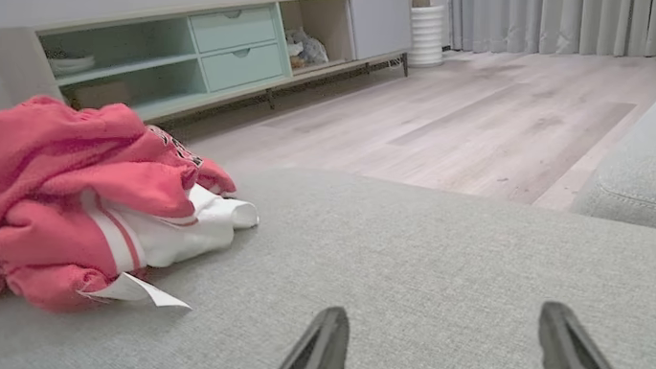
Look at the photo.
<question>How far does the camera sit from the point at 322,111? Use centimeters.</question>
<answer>254 cm</answer>
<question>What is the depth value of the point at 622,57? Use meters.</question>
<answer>3.13 m</answer>
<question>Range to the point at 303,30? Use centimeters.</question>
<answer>300 cm</answer>
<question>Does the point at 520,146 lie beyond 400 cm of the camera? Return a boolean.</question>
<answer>False</answer>
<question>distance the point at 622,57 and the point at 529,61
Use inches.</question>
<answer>26 in</answer>
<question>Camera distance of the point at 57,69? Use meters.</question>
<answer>2.01 m</answer>
